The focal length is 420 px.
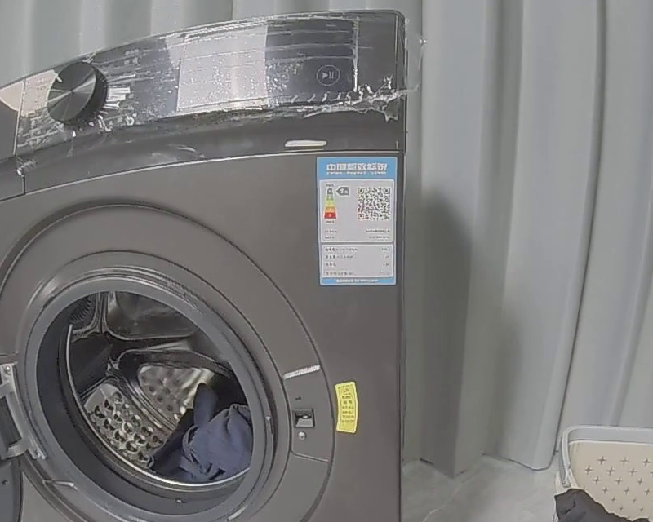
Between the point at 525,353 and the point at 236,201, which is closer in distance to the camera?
the point at 236,201

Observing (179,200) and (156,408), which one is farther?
(156,408)

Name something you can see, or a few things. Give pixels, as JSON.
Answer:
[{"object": "grey washing machine", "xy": [171, 311]}]

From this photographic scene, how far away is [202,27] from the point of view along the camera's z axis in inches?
14.92

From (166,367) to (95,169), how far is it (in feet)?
1.562

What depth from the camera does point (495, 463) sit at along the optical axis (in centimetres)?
99.5

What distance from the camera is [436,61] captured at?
0.899 metres

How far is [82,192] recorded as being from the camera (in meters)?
0.408

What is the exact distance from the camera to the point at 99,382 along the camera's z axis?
73.9cm

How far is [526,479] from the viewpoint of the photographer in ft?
2.960

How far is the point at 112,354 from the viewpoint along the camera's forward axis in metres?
0.770

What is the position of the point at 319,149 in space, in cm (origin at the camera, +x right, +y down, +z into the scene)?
(-0.7, -9.4, 36.9)

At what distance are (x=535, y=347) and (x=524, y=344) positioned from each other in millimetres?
28

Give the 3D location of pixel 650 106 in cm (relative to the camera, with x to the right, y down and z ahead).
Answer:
(68.2, -39.8, 78.7)

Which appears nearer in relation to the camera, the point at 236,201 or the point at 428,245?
the point at 236,201

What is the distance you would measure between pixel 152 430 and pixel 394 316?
58.4 cm

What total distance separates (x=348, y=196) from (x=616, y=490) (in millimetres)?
634

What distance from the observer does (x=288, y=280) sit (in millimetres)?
389
